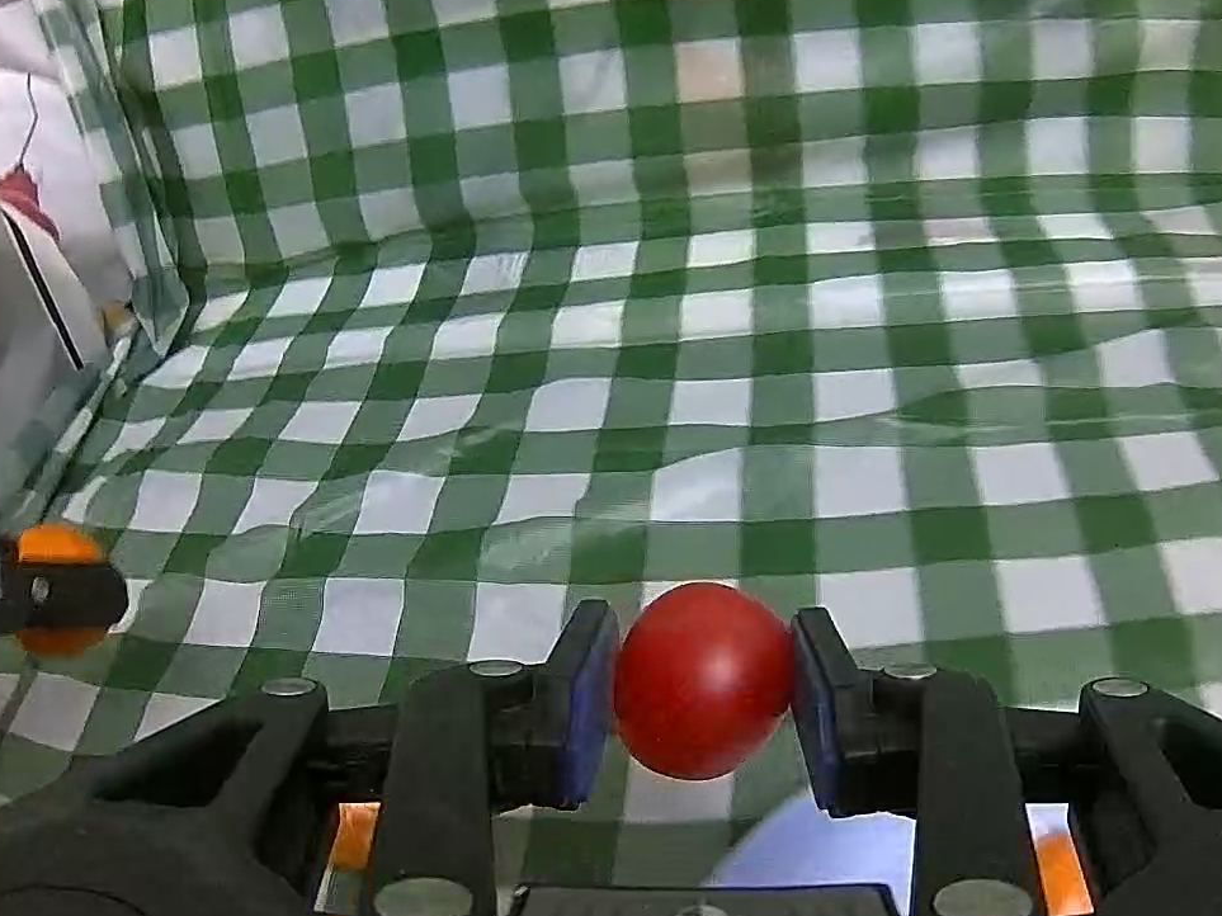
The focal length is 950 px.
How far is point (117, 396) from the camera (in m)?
0.466
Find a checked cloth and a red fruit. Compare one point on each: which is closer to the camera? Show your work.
Checked cloth: pixel (1033, 118), depth ≈ 47.4 cm
Red fruit: pixel (702, 667), depth ≈ 13.2 cm
Compare the depths: 13.2 < 47.4
Answer: red fruit
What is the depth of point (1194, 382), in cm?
37.1
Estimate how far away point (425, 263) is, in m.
0.528
